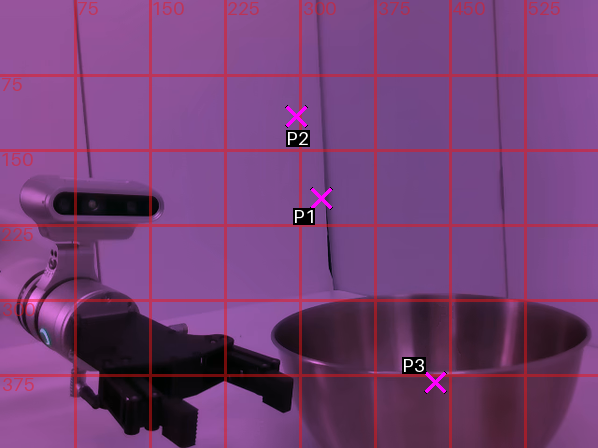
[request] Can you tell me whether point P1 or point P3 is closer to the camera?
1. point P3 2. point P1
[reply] 1
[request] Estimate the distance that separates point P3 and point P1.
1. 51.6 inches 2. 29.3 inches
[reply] 2
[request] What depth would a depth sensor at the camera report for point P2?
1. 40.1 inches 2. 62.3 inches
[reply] 1
